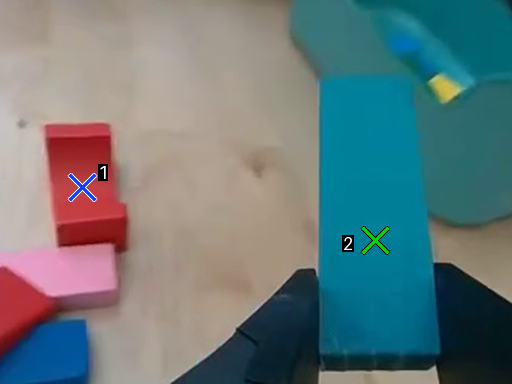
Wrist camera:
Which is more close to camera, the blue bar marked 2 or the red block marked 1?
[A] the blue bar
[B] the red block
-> [A] the blue bar
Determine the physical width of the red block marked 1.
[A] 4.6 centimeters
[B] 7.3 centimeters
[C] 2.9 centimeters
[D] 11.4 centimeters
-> [C] 2.9 centimeters
